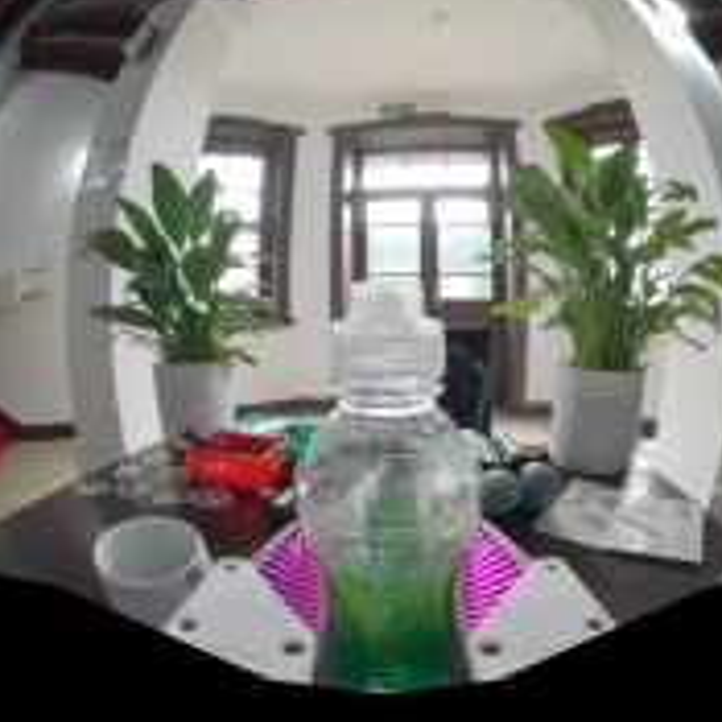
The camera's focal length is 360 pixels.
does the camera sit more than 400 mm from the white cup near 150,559 no
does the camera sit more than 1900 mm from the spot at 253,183 yes
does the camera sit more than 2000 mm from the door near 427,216 yes
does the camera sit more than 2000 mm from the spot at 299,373 yes
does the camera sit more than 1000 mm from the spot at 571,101 yes
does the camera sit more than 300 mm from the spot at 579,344 yes
